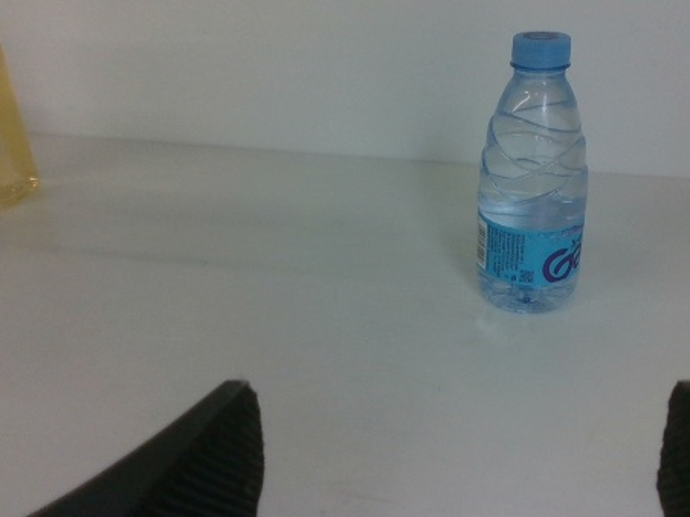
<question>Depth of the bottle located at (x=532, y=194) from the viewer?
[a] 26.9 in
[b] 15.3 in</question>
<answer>b</answer>
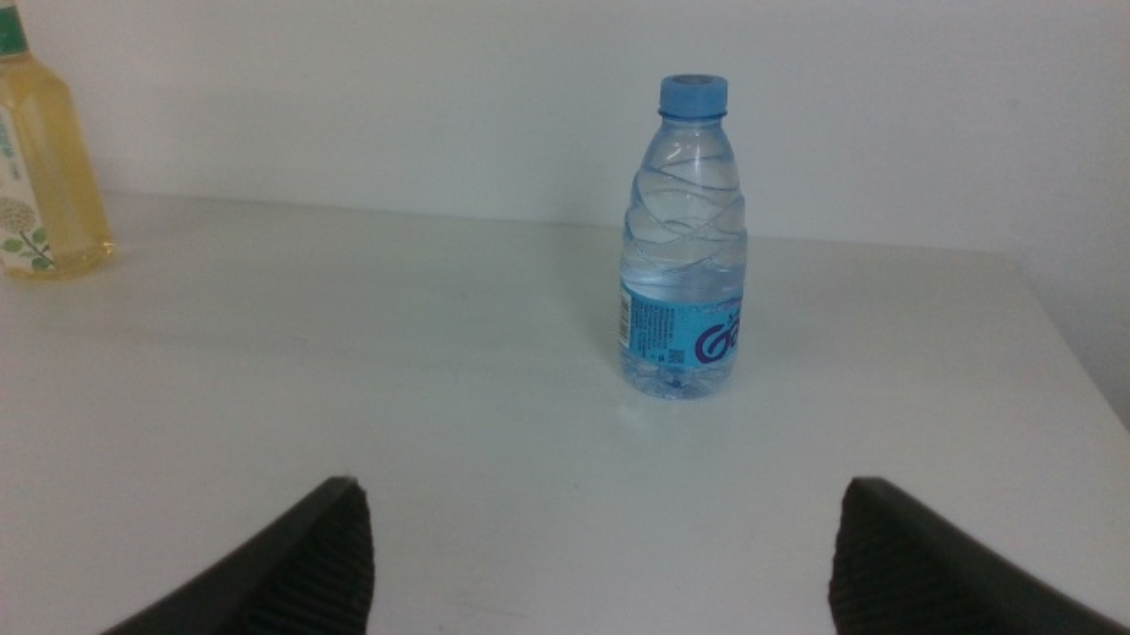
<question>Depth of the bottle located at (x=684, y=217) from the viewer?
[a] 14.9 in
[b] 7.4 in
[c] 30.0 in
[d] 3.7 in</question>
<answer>a</answer>
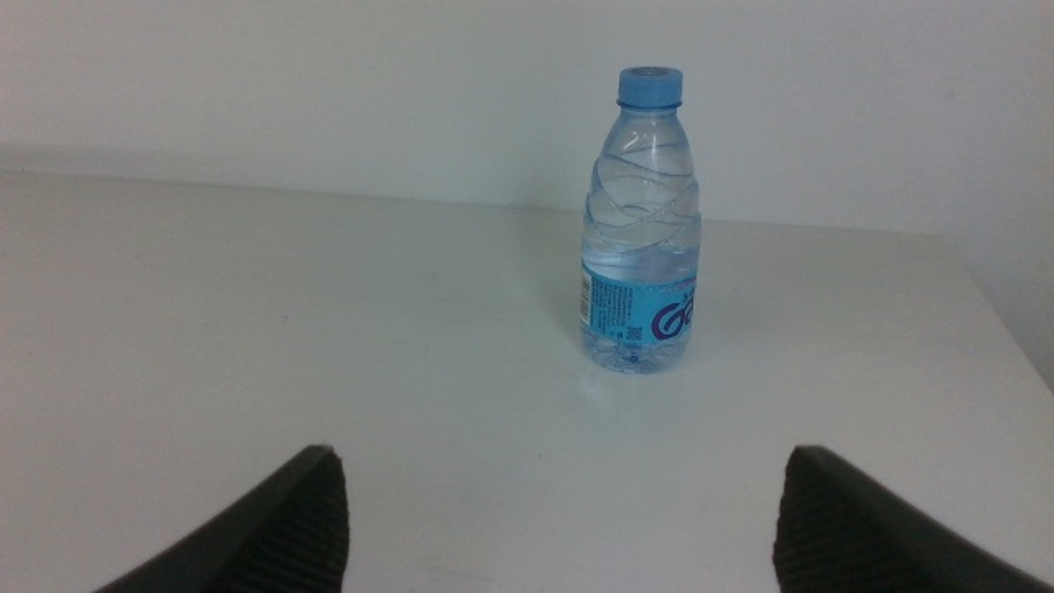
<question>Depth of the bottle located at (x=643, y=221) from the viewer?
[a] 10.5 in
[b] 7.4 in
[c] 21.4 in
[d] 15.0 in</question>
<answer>d</answer>
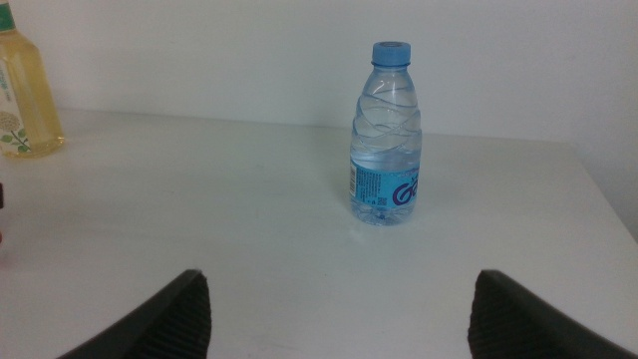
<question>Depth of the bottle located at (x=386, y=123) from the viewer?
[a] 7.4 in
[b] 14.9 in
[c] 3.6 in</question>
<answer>b</answer>
